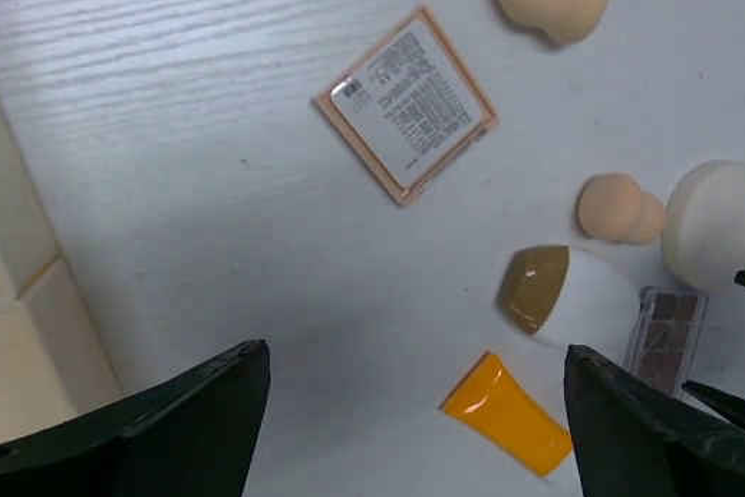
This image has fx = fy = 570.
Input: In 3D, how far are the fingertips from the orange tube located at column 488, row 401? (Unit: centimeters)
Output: 20.0 cm.
